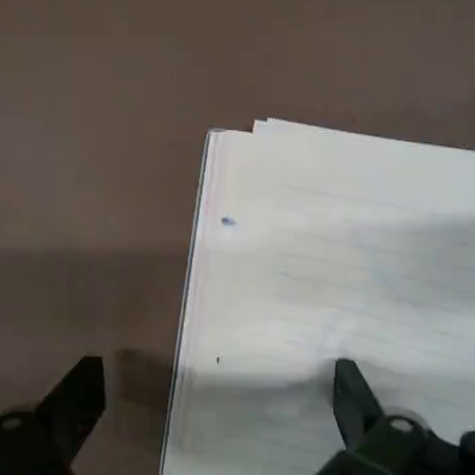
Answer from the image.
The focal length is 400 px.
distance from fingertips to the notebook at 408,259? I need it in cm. About 8.2 cm.
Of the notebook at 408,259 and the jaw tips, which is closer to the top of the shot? The notebook at 408,259.
